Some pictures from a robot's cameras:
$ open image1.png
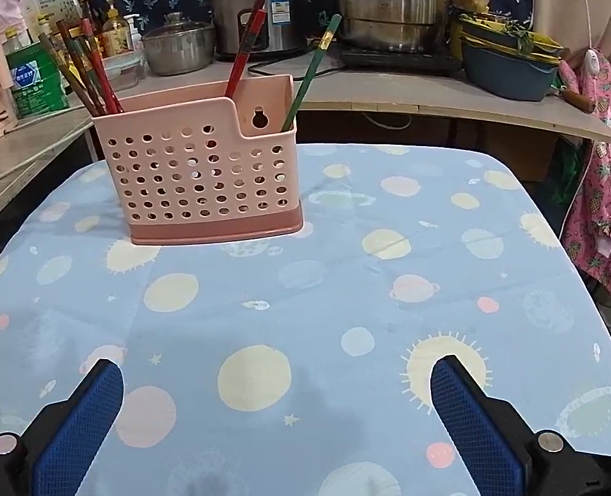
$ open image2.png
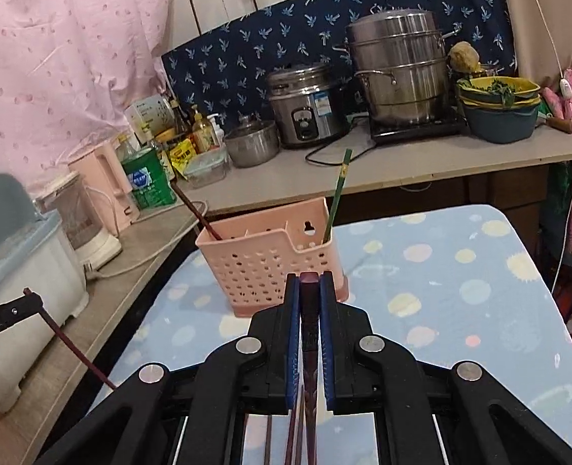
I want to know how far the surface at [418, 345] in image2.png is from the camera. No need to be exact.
340 mm.
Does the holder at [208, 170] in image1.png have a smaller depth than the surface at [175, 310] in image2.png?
Yes.
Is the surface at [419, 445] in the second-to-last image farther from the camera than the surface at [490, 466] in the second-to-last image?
Yes.
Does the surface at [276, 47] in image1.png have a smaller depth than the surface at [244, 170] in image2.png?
Yes.
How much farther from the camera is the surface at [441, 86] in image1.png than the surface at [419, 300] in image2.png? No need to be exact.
298 mm.
